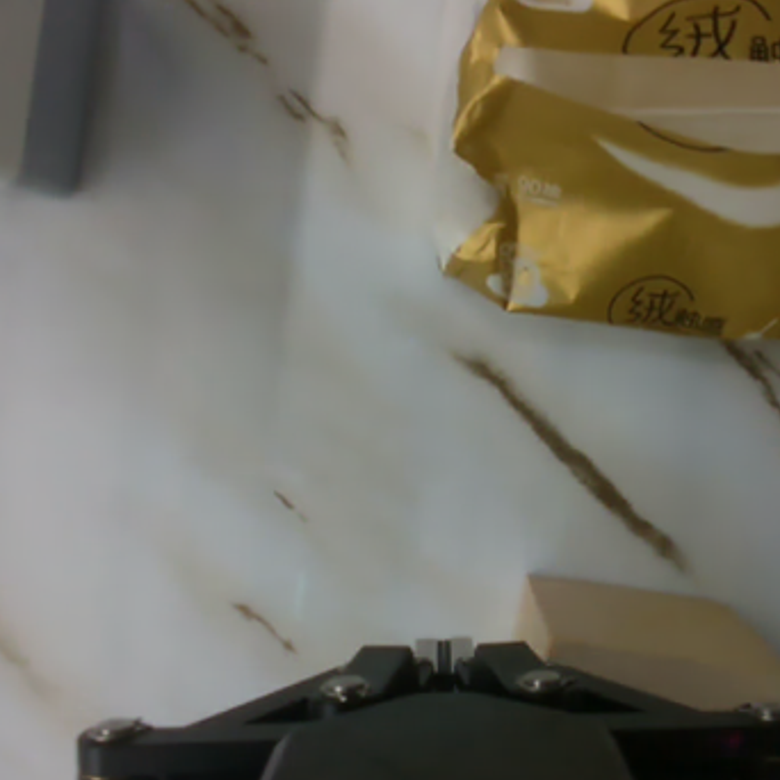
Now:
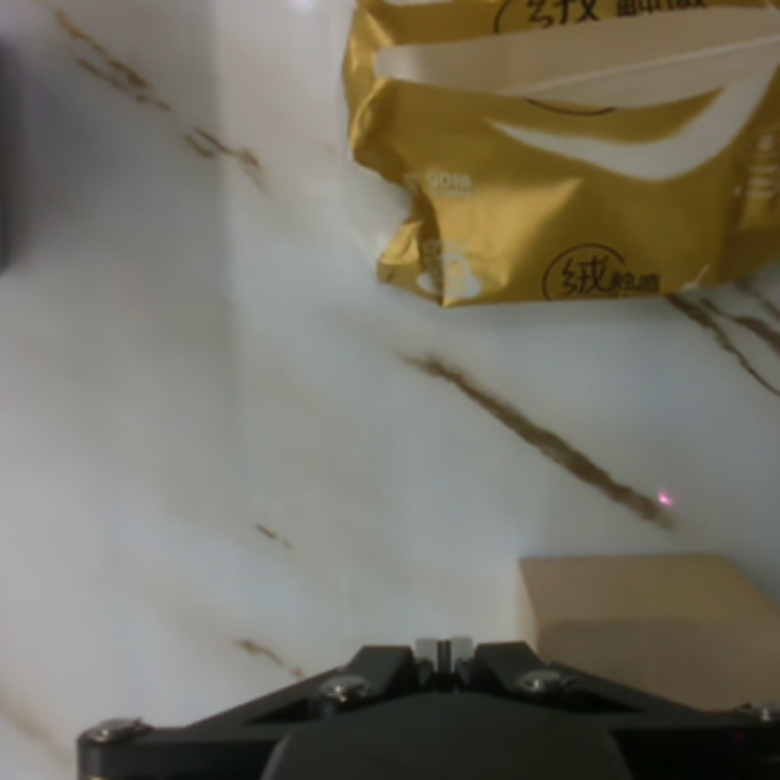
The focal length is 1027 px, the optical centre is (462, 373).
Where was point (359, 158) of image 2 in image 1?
[458, 149]
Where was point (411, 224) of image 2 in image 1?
[493, 224]
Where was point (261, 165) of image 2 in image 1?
[348, 137]
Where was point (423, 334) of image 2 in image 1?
[477, 334]
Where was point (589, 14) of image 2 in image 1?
[721, 52]
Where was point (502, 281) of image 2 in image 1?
[570, 296]
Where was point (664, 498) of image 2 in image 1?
[683, 539]
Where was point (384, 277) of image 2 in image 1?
[453, 270]
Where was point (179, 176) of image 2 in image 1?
[264, 133]
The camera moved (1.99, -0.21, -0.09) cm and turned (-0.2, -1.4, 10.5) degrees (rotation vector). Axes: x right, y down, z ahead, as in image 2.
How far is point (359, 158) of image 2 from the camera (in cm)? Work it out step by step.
Match in image 1: (458, 149)
Lens distortion: small
Without the rotation = (458, 149) rotated by (0.2, 1.4, -10.5) degrees = (442, 148)
Disparity in x = 442 - 359 = 83 px
Pixels from centre = 442 - 462 = -20 px
Depth = (focal length × move right - pixels from centre × move ahead) / disparity = (1027 × 1.99 - (-20) × (-0.09)) / 83 = (2043.73 - 1.8) / 83 = 2041.93 / 83 = 24.6 cm
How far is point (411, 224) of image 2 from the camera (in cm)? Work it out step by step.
Match in image 1: (493, 224)
Lens distortion: small
Without the rotation = (493, 224) rotated by (0.2, 1.4, -10.5) degrees = (490, 215)
Disparity in x = 490 - 411 = 79 px
Pixels from centre = 490 - 462 = 28 px
Depth = (focal length × move right - pixels from centre × move ahead) / disparity = (1027 × 1.99 - 28 × (-0.09)) / 79 = (2043.73 - (-2.52)) / 79 = 2046.25 / 79 = 25.9 cm
